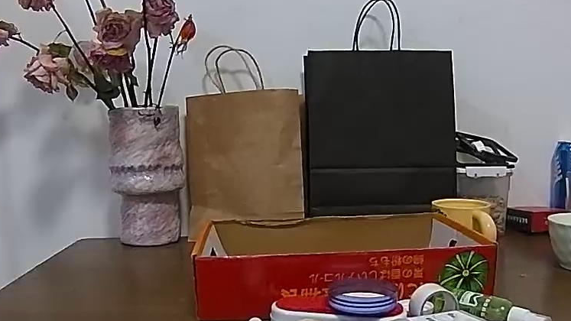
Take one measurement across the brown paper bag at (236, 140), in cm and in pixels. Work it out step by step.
Physical size ≈ 20.9 cm
Endpoints: (187, 142), (300, 139)
Size in pixels = √((300 - 187)² + (142 - 139)²) = 113 px
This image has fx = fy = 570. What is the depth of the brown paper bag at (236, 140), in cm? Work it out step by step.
Depth = focal length × physical size / size in pixels = 570 × 20.9 / 113 = 105.4 cm
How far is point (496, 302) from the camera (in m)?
0.520
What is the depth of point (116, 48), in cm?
85.2
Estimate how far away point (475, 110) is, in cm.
102.9
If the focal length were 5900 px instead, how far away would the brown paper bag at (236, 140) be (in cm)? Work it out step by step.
Depth = focal length × physical size / size in pixels = 5900 × 20.9 / 113 = 1091.2 cm
